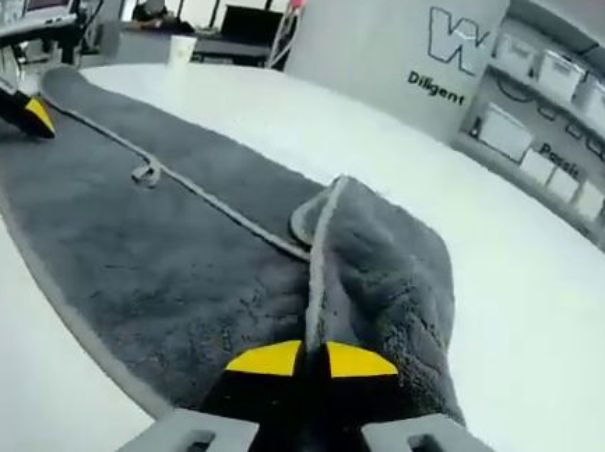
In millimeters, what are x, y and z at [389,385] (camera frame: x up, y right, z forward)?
(-47, 25, 75)

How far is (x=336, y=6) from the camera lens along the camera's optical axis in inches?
83.46

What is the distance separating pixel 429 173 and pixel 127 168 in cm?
45.2

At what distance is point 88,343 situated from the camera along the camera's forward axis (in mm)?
105

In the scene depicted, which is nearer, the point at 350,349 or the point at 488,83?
the point at 350,349

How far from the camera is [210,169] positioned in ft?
0.839

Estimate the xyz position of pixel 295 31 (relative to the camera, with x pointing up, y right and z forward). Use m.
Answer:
(1.748, -0.063, 2.255)

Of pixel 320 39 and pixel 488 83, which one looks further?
pixel 320 39

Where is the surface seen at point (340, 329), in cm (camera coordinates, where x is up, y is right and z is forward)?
(-5.2, 1.9, 14.1)

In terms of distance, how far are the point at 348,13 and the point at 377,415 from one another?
284.7cm

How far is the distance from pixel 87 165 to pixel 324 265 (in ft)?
0.716

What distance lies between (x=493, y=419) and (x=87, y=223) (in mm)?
288

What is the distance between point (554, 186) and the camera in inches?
60.35

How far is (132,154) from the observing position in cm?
24.3

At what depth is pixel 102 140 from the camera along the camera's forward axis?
0.248 m

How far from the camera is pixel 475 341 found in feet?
0.590

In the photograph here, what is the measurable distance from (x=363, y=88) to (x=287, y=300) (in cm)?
262.1

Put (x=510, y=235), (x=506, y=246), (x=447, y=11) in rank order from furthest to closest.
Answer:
(x=447, y=11)
(x=510, y=235)
(x=506, y=246)

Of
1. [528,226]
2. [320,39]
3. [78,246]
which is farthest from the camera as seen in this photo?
[320,39]

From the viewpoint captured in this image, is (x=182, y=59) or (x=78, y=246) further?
(x=182, y=59)

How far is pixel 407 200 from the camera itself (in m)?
0.344

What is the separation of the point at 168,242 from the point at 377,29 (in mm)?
2683

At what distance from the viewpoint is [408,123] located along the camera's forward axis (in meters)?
2.347
